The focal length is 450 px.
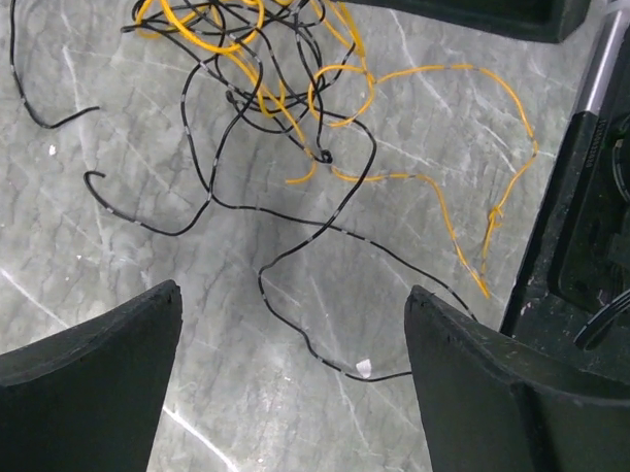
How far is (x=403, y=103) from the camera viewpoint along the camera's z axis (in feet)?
0.808

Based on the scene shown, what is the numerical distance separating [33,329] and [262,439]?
0.380 ft

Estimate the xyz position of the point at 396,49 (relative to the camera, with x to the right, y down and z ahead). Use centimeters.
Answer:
(4.5, -10.3, 24.6)

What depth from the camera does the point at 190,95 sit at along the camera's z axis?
21.2 centimetres

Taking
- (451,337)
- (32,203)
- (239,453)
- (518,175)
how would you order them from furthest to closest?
(518,175), (239,453), (32,203), (451,337)

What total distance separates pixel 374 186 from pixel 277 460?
5.84 inches

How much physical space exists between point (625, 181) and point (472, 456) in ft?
0.820

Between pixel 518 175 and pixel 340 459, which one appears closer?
pixel 340 459

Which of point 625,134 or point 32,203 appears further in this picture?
point 625,134

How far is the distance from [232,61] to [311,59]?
0.135 feet

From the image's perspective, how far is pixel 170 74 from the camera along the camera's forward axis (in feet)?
0.687

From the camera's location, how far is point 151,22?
20.5 centimetres

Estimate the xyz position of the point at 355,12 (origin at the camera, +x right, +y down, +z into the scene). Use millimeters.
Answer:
(22, -120, 239)

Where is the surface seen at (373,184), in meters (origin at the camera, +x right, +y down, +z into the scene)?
(0.031, -0.027, 0.239)

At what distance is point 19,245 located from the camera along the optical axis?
0.617 feet

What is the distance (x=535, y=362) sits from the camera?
3.29 inches

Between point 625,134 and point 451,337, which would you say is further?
point 625,134

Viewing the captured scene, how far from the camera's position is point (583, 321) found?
27.6 centimetres

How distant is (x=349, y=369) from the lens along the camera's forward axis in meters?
0.231

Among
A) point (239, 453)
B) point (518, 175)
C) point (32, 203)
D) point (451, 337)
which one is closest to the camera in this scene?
point (451, 337)

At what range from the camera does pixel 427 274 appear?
0.246 m

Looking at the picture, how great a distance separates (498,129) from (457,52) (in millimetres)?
51

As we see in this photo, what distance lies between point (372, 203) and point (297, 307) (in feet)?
0.223
